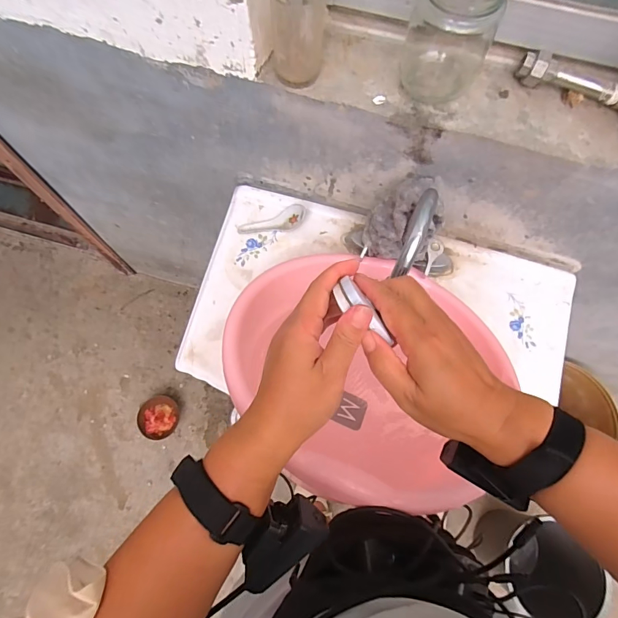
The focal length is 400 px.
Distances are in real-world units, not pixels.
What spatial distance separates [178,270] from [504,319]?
3.331 feet

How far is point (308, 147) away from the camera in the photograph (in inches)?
22.70

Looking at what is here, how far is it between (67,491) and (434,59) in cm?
148.1

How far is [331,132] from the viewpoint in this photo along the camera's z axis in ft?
1.743

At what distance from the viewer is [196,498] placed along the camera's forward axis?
0.876 feet

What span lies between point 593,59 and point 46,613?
2.435 feet

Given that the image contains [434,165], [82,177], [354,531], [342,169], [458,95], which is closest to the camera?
[354,531]

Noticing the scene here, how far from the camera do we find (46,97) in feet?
2.078

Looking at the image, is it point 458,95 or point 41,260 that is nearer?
point 458,95

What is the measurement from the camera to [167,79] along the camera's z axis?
52.9 cm

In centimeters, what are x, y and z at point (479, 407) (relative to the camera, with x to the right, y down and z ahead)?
(11.5, 6.6, 26.7)

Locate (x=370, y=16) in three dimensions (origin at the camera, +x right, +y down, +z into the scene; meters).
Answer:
(0.078, -0.372, 0.503)

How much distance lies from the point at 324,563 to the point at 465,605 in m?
0.146

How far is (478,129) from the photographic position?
0.473m

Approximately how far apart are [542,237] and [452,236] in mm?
135

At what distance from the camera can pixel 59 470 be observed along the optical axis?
1259 millimetres

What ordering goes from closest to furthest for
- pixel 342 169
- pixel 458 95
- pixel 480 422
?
pixel 480 422 → pixel 458 95 → pixel 342 169

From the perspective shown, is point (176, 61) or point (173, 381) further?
point (173, 381)

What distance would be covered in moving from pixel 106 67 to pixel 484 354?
0.659 meters

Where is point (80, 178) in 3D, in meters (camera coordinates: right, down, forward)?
(-0.511, -0.292, 0.886)

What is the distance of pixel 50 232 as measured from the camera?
4.858 ft

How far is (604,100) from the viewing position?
47.4 centimetres

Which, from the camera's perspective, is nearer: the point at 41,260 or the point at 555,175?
the point at 555,175
